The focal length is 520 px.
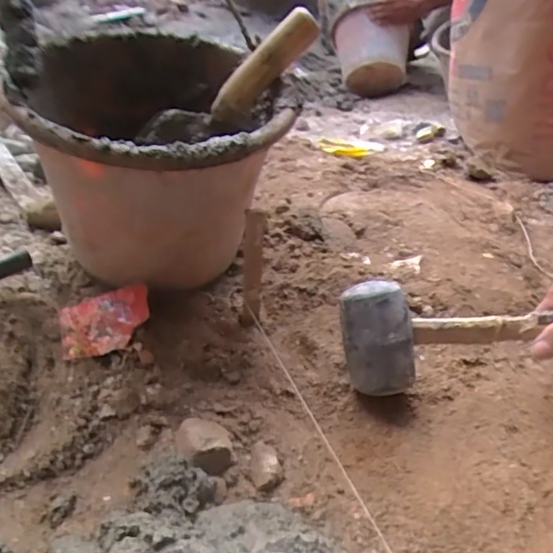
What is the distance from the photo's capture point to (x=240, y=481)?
1.280 ft

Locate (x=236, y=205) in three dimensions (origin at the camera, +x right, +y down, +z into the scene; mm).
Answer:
(-37, -66, 484)

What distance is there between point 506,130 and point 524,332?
21.53 inches

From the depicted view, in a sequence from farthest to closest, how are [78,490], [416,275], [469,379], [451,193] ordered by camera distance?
[451,193]
[416,275]
[469,379]
[78,490]

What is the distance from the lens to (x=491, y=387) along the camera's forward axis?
0.49m

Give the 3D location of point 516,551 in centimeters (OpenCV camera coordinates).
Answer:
(17.0, 19.4, 37.3)

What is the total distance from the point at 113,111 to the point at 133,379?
31.8 centimetres

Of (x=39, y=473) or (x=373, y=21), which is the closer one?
(x=39, y=473)

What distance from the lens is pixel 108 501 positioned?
0.38m

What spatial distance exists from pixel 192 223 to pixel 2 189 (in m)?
0.45

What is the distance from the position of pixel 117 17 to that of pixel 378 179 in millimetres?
2146

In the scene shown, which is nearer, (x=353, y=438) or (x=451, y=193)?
(x=353, y=438)

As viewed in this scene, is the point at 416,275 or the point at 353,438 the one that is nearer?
the point at 353,438

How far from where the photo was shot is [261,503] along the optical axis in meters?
0.37

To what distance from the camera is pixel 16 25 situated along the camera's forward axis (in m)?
0.41

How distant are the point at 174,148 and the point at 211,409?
214 mm

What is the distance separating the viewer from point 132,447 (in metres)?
0.40

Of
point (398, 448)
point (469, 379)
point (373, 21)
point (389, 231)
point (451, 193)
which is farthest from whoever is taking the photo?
point (373, 21)

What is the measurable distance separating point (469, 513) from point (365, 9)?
1.53 meters

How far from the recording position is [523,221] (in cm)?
70.2

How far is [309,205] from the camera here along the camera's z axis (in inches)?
26.84

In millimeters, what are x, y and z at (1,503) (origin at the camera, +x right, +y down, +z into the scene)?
(-192, 159, 363)

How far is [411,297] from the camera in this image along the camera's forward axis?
55.6cm
